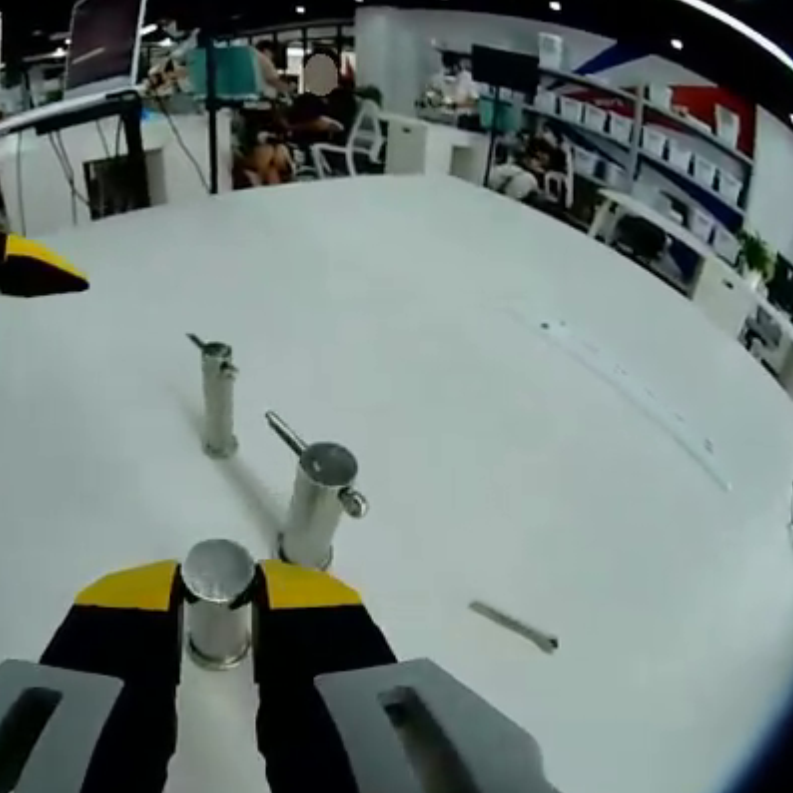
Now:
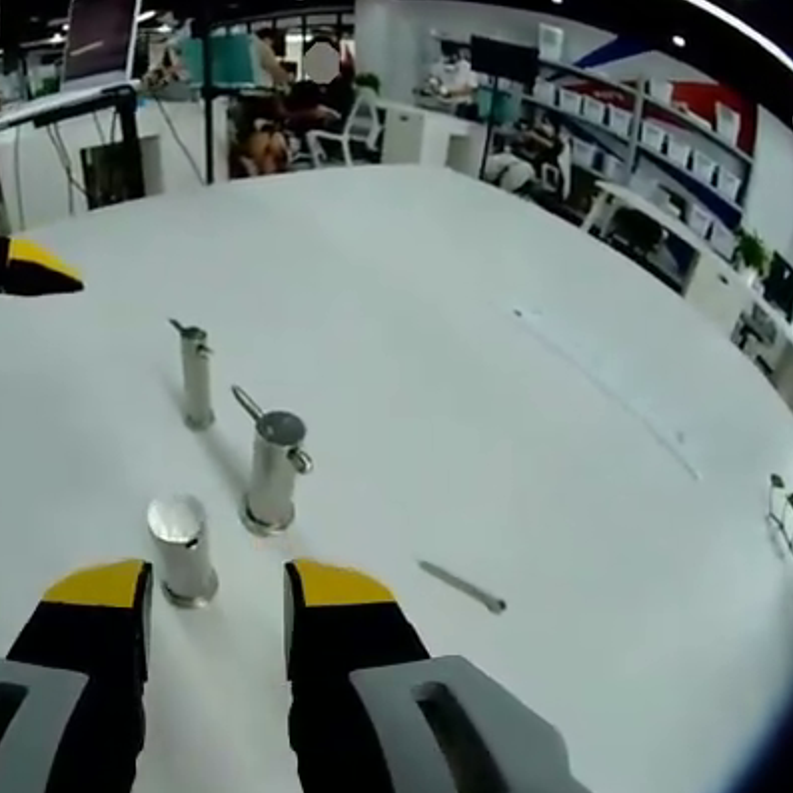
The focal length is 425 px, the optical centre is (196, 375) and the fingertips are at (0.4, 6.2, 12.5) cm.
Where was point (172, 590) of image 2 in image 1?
[202, 651]
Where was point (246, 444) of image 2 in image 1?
[283, 479]
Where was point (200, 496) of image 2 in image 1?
[238, 542]
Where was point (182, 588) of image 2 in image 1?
[213, 648]
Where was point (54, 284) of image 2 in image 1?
[57, 284]
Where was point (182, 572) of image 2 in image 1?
[216, 631]
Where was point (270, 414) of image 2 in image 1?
[315, 447]
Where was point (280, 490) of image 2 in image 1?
[321, 531]
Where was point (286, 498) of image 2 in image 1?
[327, 540]
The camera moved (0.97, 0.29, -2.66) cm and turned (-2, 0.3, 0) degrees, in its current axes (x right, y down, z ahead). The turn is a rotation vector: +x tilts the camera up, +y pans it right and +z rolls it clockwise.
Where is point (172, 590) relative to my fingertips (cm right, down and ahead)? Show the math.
Match in image 1: (202, 651)
Lens distortion: too large to triangulate
Estimated depth ~ 15.9 cm
Right of the camera ~ -1.0 cm
Down from the camera ~ 8.9 cm
From the fingertips = (right, down, depth) - fingertips = (-1.0, 8.9, 15.9) - (0.4, 6.2, 12.5) = (-1.4, 2.7, 3.4) cm
Would closing now pinch that exact spot? no
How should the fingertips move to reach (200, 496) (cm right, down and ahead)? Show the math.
Match in image 1: (238, 542)
Lens distortion: too large to triangulate
Estimated depth ~ 20.8 cm
Right of the camera ~ 0.2 cm
Down from the camera ~ 6.1 cm
From the fingertips = (right, down, depth) - fingertips = (0.2, 6.1, 20.8) - (0.4, 6.2, 12.5) = (-0.2, -0.1, 8.3) cm
Would closing now pinch that exact spot? no
